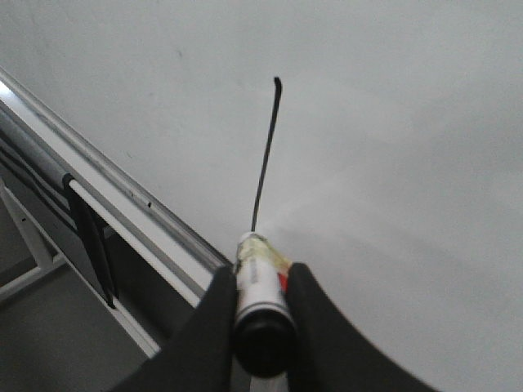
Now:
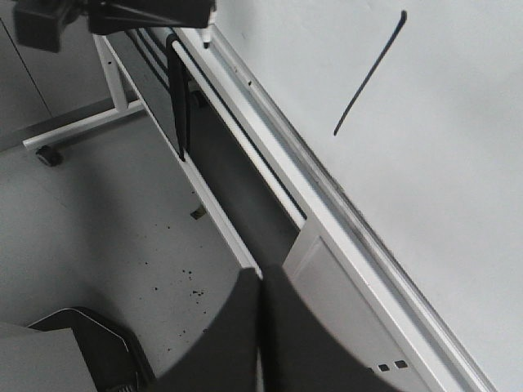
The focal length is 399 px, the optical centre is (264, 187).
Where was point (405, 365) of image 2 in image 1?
out of view
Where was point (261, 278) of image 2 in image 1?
on the gripper
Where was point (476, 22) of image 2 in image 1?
[359, 64]
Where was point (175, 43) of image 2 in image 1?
[72, 183]
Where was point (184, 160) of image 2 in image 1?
[114, 307]
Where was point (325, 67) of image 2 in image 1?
[217, 165]
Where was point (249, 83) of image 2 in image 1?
[149, 205]
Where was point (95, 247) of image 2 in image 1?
out of view
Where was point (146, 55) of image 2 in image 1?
[48, 202]
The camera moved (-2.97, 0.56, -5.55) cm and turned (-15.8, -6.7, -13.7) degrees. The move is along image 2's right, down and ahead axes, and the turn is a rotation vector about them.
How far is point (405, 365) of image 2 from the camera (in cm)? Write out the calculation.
Match in image 1: out of view, so can't triangulate
Depth ≈ 37.7 cm
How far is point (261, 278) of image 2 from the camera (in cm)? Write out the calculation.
Match in image 1: it moves with the camera, so can't triangulate
Depth ≈ 10.3 cm
